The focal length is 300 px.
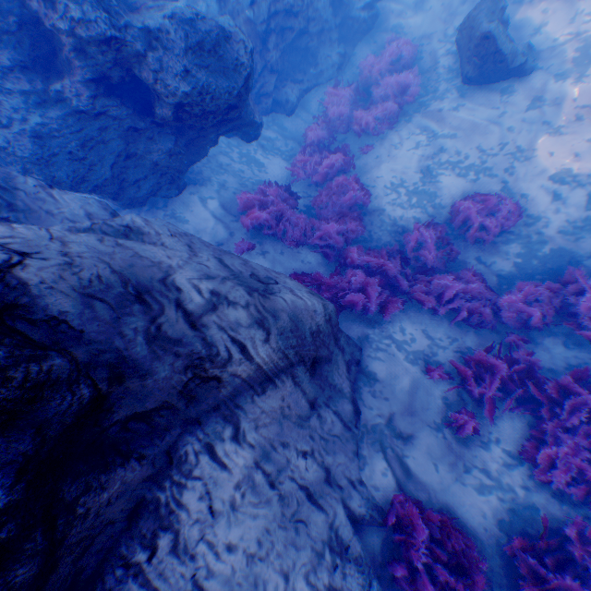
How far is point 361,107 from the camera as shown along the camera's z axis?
9.84 m

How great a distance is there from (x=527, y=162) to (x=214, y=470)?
9147mm

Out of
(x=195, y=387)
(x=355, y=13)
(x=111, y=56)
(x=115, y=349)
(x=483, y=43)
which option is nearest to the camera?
(x=115, y=349)

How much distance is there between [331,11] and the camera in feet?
31.0

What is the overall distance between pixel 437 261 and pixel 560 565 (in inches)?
206

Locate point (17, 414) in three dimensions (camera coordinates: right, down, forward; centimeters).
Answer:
(-169, 72, 179)

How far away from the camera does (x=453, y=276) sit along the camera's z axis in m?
6.73

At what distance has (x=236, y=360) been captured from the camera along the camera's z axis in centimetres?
300

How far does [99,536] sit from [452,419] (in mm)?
4834

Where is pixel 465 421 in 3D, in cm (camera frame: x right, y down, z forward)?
(266, 196, 461)

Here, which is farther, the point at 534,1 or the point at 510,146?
the point at 534,1

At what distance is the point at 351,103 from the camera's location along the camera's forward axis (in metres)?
9.98

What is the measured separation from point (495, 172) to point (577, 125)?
71.0 inches

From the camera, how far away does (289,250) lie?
709cm

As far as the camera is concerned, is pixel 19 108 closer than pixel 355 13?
Yes

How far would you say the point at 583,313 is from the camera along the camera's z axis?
536 cm

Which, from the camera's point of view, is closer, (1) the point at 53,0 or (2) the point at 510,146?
(1) the point at 53,0

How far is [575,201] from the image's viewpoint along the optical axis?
6.51 metres

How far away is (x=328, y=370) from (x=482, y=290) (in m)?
4.12

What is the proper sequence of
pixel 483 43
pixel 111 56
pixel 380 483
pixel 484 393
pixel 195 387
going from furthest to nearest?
pixel 483 43
pixel 111 56
pixel 484 393
pixel 380 483
pixel 195 387

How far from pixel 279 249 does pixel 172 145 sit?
11.0 feet

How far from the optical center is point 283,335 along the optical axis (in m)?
3.37

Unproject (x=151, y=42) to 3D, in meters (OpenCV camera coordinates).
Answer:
(-2.55, -4.49, 5.26)
